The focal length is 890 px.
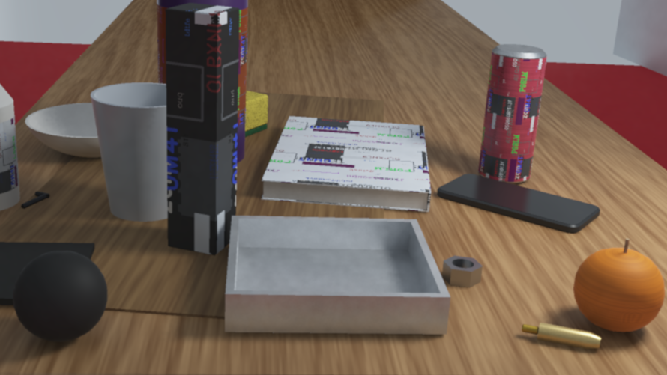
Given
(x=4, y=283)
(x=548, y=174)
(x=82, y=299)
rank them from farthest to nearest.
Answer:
(x=548, y=174)
(x=4, y=283)
(x=82, y=299)

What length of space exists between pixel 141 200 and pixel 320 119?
320 mm

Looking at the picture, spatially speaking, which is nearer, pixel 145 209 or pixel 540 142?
pixel 145 209

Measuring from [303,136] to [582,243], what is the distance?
0.322 metres

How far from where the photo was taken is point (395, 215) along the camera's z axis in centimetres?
79.8

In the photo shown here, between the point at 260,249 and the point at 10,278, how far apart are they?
0.186 metres

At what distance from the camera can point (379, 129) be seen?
98.5 cm

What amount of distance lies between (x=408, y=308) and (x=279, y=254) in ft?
0.475

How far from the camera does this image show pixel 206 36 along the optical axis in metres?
0.635

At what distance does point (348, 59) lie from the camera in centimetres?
144.1

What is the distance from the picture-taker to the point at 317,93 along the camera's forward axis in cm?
121.0

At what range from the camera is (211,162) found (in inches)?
26.18

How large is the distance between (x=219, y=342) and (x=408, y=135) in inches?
17.94

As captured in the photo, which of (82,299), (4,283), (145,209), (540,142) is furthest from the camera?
(540,142)

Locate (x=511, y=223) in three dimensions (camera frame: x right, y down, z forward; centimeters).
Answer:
(15.9, 3.2, 79.5)

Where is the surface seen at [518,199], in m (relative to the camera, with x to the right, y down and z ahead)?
(0.173, 0.011, 0.831)

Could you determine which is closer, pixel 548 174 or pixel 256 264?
pixel 256 264

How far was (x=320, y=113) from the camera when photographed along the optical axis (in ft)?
3.633

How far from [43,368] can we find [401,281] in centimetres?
26.0

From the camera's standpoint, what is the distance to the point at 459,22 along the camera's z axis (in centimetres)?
187.1

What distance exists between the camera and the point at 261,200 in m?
0.808

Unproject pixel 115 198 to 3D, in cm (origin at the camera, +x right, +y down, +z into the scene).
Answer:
(-18.2, 0.9, 74.5)
